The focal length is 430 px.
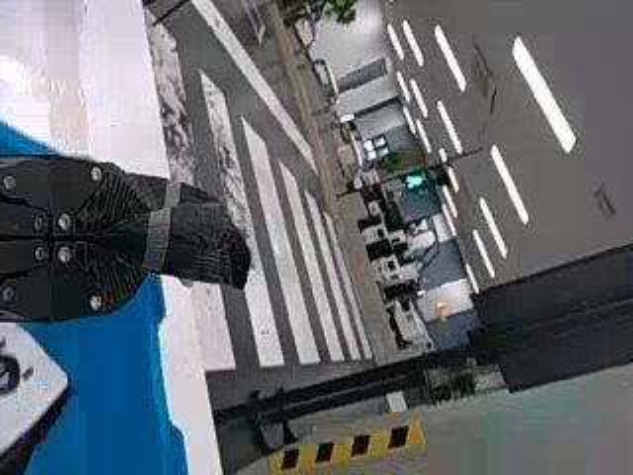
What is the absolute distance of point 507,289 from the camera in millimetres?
1515

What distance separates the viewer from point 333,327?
4585mm

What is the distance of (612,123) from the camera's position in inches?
134.15

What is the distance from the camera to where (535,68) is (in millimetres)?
4260

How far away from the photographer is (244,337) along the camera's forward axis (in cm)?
244.3

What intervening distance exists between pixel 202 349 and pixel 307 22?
7401 mm

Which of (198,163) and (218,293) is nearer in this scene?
(218,293)

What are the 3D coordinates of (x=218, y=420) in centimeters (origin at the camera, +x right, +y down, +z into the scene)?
(-36.5, 68.0, 156.7)

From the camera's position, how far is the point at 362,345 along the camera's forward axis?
5923mm

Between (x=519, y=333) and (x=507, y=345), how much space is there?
5.2 cm

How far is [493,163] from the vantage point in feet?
21.94

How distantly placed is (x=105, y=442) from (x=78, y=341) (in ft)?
0.27

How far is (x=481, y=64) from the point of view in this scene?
18.685ft

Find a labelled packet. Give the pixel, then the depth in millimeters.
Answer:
(0, 380), 213 millimeters

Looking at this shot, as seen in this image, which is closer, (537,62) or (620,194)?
(620,194)

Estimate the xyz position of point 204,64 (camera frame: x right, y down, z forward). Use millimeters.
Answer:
(-907, -1400, 3397)

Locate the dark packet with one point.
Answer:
[210,242]

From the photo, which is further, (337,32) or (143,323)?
(337,32)

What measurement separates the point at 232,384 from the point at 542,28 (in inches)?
155.99
